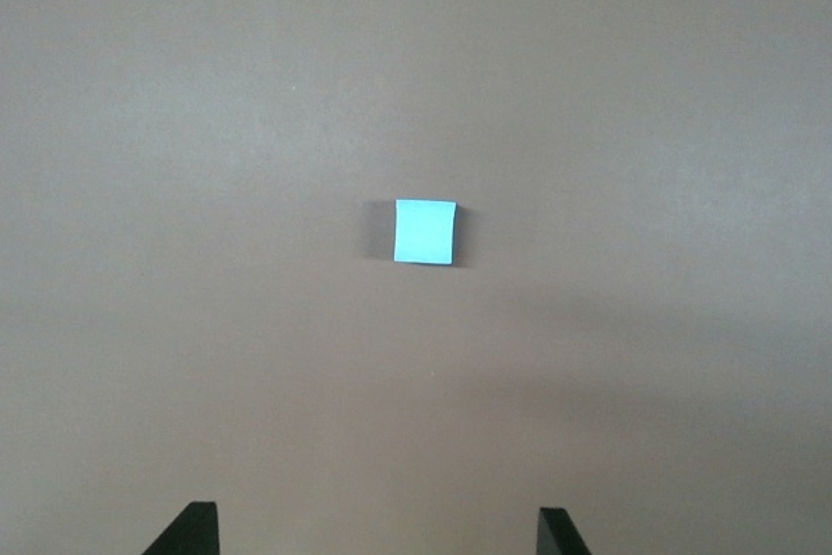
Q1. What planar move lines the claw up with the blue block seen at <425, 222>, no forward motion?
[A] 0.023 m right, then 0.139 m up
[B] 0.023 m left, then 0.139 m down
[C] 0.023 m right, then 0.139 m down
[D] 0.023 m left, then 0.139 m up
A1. [A]

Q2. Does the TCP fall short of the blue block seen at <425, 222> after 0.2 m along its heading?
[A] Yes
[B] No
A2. [A]

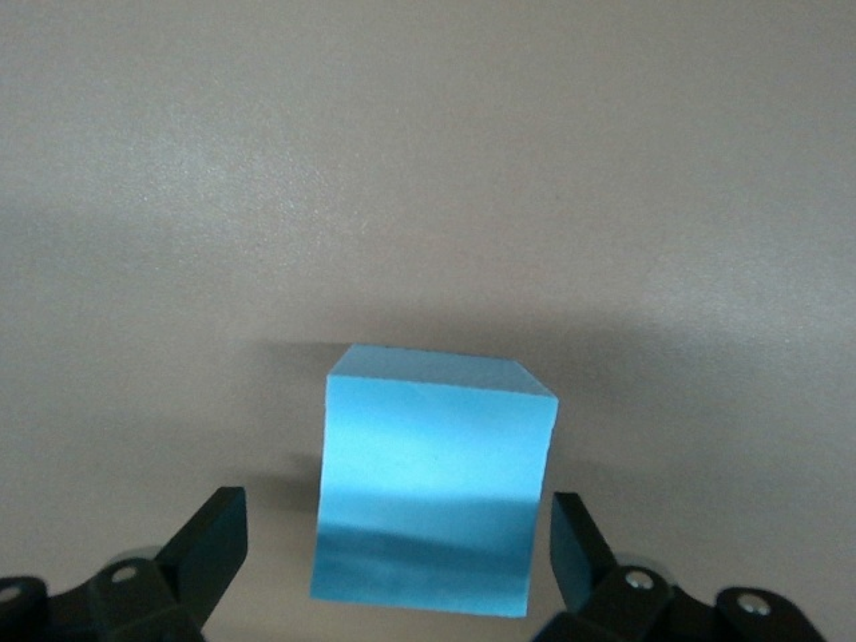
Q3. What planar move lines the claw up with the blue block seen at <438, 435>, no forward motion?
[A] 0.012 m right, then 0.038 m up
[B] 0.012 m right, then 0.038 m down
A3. [A]

